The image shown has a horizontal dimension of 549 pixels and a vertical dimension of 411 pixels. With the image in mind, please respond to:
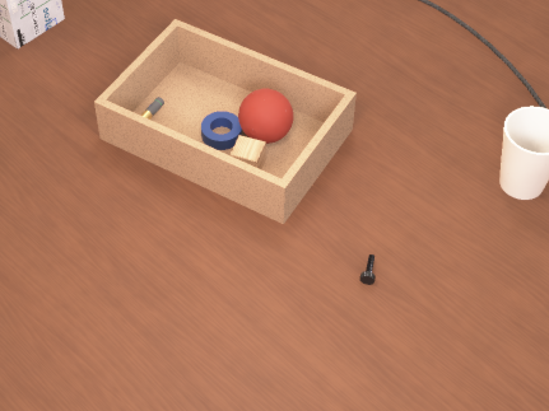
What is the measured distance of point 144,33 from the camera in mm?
1607

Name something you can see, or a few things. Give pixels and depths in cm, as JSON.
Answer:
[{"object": "cup", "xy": [536, 136], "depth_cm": 140.1}]

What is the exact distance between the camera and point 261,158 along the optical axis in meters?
1.413

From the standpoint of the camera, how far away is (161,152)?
4.619 ft

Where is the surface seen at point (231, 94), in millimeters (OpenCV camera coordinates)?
(-64, -163, 1522)

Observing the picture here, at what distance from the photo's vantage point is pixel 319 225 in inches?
54.15

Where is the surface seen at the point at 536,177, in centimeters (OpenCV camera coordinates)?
(34.4, -3.7, 136.3)

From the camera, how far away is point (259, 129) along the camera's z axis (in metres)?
1.413

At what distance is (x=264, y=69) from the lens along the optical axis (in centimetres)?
147.5

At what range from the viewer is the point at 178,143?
4.496ft

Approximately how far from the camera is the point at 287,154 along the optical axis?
145.0 cm
